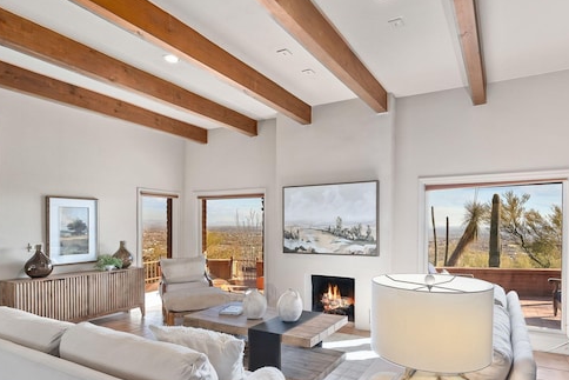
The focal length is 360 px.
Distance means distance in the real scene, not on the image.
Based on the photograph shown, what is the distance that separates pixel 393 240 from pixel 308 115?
207 cm

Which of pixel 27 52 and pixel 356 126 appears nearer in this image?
pixel 27 52

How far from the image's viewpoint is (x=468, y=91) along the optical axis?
4164mm

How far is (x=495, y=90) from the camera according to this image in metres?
4.07

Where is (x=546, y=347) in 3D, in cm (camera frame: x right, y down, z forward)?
(287, 173, 370)

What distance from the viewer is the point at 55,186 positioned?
510 centimetres

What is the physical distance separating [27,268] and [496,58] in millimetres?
5816

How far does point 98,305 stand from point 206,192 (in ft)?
8.15

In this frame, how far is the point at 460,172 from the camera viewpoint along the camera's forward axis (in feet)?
13.9

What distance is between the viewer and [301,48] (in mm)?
3483

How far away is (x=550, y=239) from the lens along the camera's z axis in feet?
13.0

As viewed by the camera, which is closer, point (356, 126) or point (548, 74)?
point (548, 74)

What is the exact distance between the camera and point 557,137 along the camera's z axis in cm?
375

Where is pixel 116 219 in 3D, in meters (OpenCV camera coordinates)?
(-2.62, 0.48, 5.79)

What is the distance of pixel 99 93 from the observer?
16.0ft

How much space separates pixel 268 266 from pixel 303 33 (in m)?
3.70

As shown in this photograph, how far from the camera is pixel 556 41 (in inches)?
125

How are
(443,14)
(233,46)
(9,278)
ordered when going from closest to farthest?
(443,14)
(233,46)
(9,278)

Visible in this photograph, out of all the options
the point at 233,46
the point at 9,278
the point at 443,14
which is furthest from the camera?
the point at 9,278

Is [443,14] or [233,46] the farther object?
[233,46]

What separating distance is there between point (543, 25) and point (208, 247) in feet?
18.8

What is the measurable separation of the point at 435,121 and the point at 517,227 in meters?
1.62

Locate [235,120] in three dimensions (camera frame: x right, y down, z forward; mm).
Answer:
(-735, -1054, 5637)
